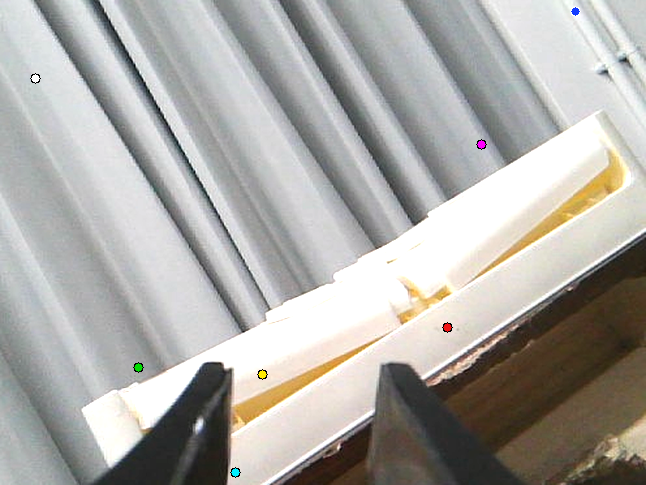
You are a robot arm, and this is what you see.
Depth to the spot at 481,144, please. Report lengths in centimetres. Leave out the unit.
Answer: 101.6
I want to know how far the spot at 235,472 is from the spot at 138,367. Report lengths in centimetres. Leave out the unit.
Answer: 55.1
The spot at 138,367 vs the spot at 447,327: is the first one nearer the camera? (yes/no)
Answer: no
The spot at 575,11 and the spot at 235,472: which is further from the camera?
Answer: spot at 575,11
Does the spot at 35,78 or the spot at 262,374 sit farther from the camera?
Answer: spot at 35,78
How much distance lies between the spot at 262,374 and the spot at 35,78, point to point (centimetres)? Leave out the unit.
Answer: 71.8
